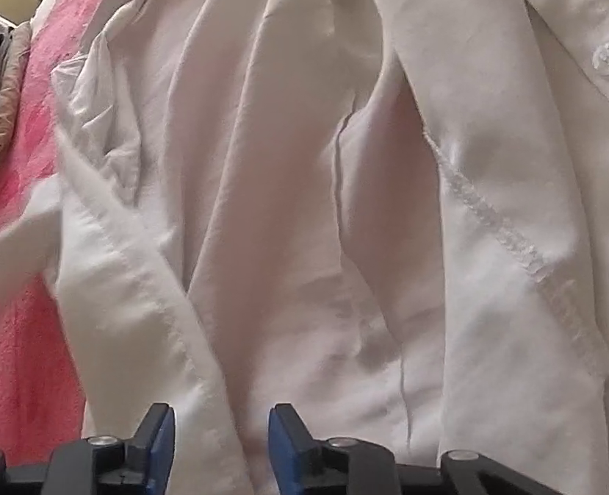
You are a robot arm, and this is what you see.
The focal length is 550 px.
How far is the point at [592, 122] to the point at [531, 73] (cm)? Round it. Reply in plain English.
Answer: The vector from the point at [592, 122] to the point at [531, 73] has a length of 2 cm.
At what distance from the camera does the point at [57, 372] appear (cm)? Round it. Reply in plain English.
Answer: The estimated depth of the point at [57, 372] from the camera is 31 cm.
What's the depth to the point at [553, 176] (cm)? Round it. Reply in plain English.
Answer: Seen from the camera, the point at [553, 176] lies at a depth of 14 cm.
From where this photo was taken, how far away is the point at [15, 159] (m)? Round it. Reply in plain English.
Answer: From the lens, the point at [15, 159] is about 0.50 m away.
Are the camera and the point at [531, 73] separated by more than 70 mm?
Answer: yes
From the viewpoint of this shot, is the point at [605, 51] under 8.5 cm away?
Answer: no
